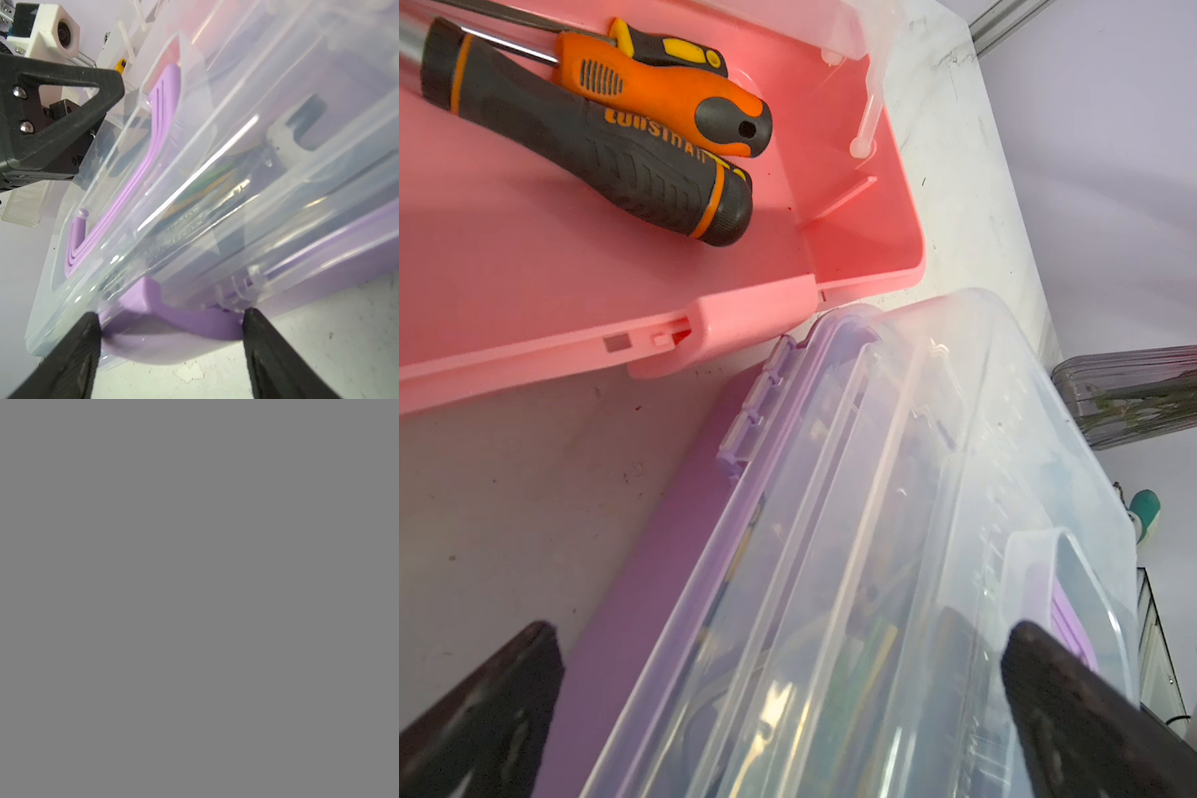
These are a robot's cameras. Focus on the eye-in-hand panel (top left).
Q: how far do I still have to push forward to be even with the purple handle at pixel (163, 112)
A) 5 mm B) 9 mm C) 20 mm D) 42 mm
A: C
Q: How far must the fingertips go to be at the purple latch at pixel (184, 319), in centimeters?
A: 1.7 cm
